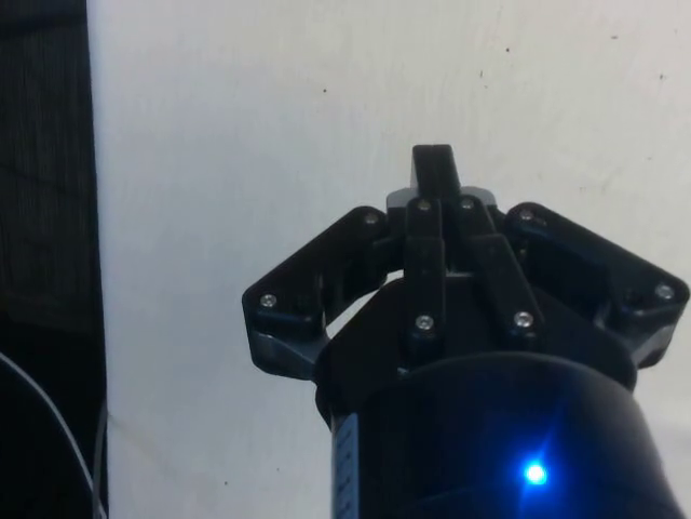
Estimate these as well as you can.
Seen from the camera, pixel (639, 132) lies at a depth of 49.3 centimeters.
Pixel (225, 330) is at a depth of 59.6 centimeters.
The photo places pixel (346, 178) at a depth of 52.5 centimeters.
